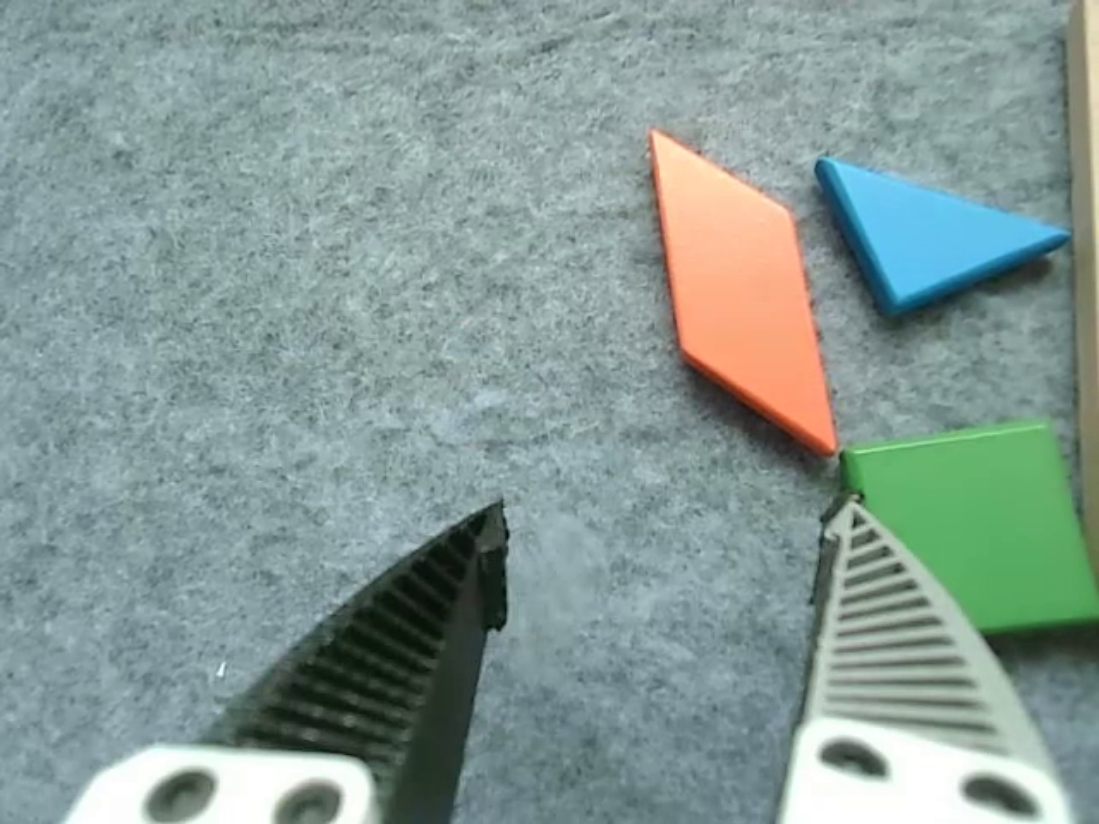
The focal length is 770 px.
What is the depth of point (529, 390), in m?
0.162
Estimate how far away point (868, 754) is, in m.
0.073
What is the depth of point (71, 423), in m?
0.182
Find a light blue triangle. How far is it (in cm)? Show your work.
Position in the image: (929, 230)
Endpoints: (909, 311), (945, 192)
Size in pixels = √((945 − 909)² + (311 − 192)²) = 124 px
Real size ≈ 2.3 cm
Depth = focal length × real size ÷ size in pixels = 770 × 2.3 ÷ 124 = 14.3 cm
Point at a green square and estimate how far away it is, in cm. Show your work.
Position in the image: (988, 515)
Endpoints: (954, 431), (985, 631)
Size in pixels = √((985 − 954)² + (631 − 431)²) = 202 px
Real size ≈ 3.4 cm
Depth = focal length × real size ÷ size in pixels = 770 × 3.4 ÷ 202 = 13.0 cm
